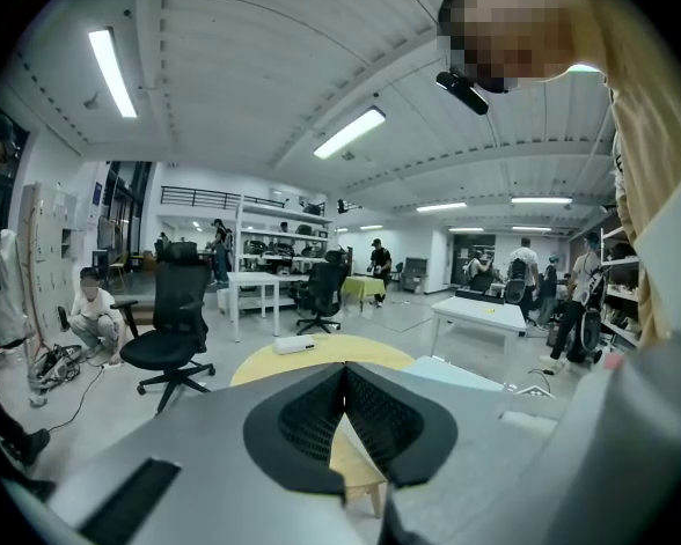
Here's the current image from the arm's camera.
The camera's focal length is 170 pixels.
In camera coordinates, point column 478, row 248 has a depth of 4.86 m.
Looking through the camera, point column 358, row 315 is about 3.17 m away.
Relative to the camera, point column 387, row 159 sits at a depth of 2.62 m.
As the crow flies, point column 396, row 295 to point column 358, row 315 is 2.29 m.
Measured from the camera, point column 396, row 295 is 5.02 m away.
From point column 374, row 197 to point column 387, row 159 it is 1.68 m.
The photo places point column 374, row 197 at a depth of 4.30 m.
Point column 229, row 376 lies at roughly 1.21 m from the camera.
